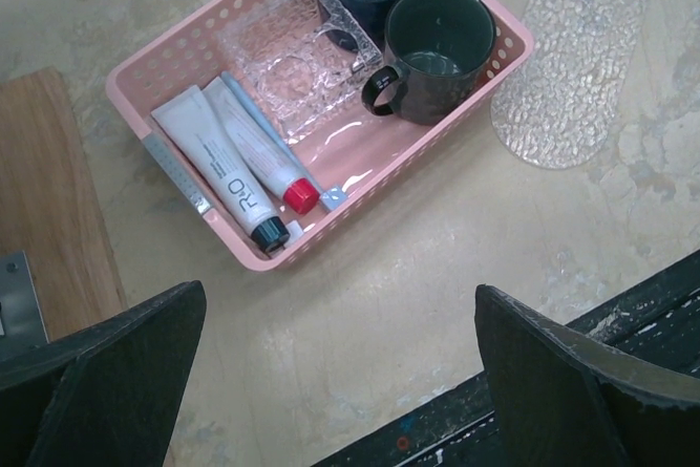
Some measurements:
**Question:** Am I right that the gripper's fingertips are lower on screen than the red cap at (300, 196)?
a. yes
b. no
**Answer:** a

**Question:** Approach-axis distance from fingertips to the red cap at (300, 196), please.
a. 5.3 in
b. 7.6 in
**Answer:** b

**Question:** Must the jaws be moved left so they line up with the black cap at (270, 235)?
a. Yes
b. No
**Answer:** a

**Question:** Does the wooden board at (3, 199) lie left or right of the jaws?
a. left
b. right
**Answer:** a

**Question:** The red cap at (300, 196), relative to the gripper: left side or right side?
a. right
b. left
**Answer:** b

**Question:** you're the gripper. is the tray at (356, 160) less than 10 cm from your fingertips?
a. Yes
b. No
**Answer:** b

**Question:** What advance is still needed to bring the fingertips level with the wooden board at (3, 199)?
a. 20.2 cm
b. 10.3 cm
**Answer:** a

